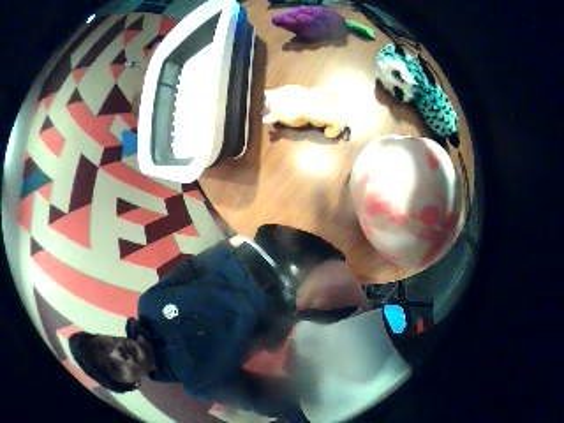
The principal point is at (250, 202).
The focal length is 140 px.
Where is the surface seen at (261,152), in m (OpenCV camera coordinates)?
(0.020, -0.089, 0.235)

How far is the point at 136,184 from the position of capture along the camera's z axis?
1443 millimetres

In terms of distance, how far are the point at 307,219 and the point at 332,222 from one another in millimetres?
39

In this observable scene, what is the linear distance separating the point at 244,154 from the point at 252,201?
9.5 centimetres

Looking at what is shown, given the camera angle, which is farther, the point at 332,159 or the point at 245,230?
the point at 245,230

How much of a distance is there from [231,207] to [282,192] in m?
0.123

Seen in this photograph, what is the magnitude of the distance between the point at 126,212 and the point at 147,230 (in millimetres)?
334

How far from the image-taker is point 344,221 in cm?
17.6

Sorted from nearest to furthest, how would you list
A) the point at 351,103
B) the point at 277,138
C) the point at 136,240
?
the point at 351,103 < the point at 277,138 < the point at 136,240

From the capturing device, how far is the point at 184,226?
146.6 centimetres

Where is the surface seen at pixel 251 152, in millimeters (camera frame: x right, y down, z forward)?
(2, -94, 248)

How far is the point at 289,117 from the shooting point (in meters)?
0.151

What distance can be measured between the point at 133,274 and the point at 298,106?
1370 millimetres

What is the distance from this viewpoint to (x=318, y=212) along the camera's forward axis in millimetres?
198

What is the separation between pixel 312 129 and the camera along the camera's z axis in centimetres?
17.9

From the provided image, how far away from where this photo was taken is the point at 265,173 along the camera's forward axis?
23.9cm

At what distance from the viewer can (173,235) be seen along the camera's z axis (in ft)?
4.261

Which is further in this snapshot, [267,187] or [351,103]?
[267,187]

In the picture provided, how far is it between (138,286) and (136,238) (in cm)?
47.1

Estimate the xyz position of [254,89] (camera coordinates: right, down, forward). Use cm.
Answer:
(0.8, -21.2, 20.8)

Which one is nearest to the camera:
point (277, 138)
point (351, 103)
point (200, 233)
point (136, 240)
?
point (351, 103)

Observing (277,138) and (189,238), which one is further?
(189,238)

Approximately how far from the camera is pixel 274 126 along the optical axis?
0.694ft
